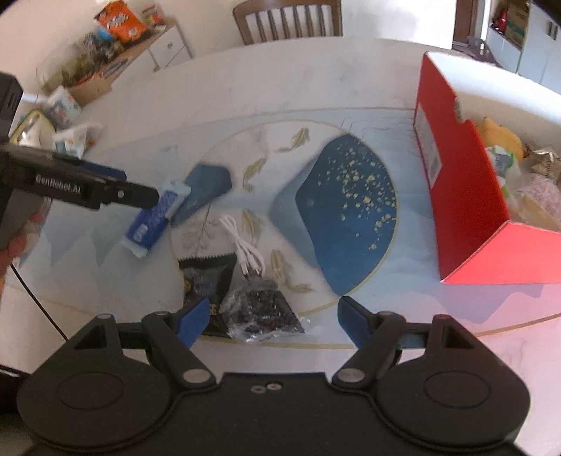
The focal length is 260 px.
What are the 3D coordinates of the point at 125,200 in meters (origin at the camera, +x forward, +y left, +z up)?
(0.174, 0.113, 0.030)

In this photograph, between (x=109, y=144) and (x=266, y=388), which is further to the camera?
(x=109, y=144)

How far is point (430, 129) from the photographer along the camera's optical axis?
21.6 cm

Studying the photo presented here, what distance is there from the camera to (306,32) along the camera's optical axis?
0.888 meters

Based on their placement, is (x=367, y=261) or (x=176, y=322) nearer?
(x=176, y=322)

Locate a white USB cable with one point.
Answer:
(242, 245)

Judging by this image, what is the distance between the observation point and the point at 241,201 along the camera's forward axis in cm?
27.7

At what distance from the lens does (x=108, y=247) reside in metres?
0.292

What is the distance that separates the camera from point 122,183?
6.61 inches

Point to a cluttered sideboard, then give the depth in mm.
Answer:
(105,52), 717 mm

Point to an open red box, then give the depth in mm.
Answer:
(459, 175), 160 mm

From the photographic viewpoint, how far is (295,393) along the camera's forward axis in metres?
0.050

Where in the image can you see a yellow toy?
[501, 135]

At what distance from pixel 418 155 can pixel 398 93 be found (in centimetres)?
13.6

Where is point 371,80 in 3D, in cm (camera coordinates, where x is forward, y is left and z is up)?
(34.1, -15.5, 25.5)

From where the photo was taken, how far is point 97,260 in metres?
0.287

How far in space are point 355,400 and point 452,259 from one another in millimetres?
177

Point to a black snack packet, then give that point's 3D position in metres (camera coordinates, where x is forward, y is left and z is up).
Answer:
(207, 280), at (0.211, 0.056, -0.034)

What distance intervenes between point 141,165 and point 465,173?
40.3 centimetres

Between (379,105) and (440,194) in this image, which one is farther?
(379,105)

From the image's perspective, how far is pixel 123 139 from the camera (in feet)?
1.336

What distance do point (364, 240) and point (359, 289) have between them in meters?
0.047
